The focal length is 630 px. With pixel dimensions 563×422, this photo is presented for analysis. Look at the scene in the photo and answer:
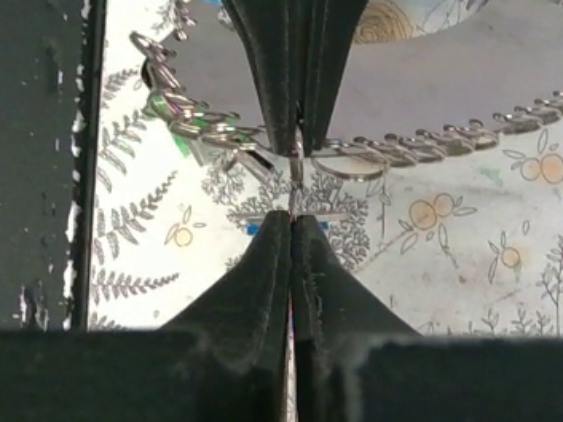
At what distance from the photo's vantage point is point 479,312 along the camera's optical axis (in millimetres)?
266

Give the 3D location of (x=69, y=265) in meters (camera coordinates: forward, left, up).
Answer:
(0.263, 0.088, -0.022)

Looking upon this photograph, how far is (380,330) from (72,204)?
0.207 meters

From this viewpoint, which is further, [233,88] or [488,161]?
[488,161]

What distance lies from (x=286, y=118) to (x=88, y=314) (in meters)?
0.159

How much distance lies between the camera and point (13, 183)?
0.262 m

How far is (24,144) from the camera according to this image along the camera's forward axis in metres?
0.262

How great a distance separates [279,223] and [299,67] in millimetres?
34

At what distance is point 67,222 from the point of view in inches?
10.35

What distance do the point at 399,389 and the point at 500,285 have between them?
0.249 metres

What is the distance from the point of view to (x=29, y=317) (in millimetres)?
263

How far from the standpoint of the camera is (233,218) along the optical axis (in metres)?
0.264

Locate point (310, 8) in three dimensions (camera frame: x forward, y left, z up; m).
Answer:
(0.119, -0.006, 0.040)

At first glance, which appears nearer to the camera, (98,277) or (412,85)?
(412,85)

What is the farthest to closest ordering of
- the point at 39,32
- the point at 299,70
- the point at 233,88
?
the point at 39,32 → the point at 233,88 → the point at 299,70

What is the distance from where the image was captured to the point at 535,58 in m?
0.203

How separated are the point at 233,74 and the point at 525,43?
0.103 metres

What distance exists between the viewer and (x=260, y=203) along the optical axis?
0.264m

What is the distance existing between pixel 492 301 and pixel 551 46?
111mm

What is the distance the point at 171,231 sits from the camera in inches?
10.39

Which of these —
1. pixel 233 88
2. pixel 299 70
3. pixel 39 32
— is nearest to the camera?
pixel 299 70

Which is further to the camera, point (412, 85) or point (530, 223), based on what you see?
point (530, 223)

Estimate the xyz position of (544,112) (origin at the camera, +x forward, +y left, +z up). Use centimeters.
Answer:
(18.6, -8.0, 3.0)
